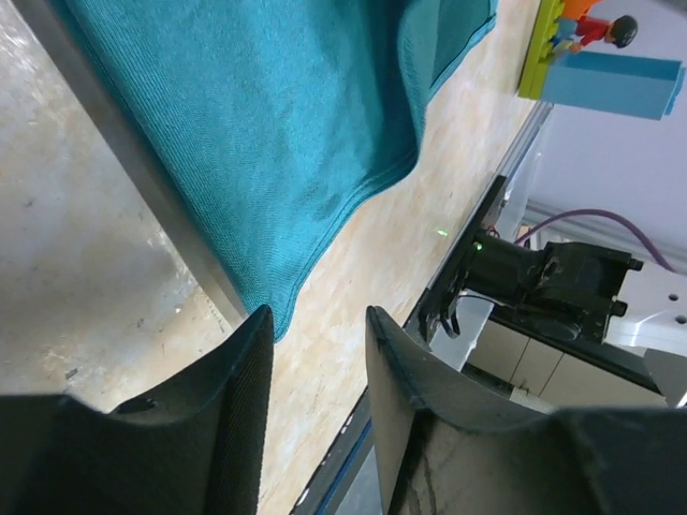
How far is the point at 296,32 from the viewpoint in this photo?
140mm

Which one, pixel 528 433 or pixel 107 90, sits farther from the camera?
pixel 107 90

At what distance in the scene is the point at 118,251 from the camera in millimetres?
116

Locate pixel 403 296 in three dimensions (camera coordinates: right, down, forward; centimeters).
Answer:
(4.7, 3.2, 37.8)

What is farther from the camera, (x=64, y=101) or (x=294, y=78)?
(x=294, y=78)

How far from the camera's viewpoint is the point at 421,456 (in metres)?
0.06

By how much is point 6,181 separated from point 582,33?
0.47 meters

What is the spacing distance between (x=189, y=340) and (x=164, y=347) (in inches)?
0.44

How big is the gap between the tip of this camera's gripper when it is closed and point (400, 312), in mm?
251

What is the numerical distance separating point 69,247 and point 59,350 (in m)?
0.03

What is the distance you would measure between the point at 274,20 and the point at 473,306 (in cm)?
51.5

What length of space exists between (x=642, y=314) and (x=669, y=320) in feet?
0.06

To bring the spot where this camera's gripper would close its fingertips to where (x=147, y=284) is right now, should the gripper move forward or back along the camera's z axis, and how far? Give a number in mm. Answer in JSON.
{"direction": "back", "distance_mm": 20}

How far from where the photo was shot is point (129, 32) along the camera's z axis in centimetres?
9.3

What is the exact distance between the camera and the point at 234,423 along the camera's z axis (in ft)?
0.24

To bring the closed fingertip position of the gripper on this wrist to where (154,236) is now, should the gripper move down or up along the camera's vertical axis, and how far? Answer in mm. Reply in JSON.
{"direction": "up", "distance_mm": 25}

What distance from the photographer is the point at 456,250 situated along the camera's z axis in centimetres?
47.2

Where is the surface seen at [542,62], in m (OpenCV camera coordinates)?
(0.176, -0.173, 0.418)

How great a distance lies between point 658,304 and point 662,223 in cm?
42.1

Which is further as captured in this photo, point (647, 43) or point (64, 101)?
point (647, 43)

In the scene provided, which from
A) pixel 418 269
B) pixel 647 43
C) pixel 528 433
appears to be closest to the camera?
pixel 528 433

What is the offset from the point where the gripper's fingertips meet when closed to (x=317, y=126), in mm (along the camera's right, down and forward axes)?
(-2, -68, 21)

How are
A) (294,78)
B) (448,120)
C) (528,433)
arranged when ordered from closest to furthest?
(528,433)
(294,78)
(448,120)

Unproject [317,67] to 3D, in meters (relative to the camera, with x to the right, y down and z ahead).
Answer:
(-0.009, -0.064, 0.156)

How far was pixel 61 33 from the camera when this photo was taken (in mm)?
85

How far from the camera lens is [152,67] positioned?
10.1 centimetres

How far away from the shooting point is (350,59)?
170mm
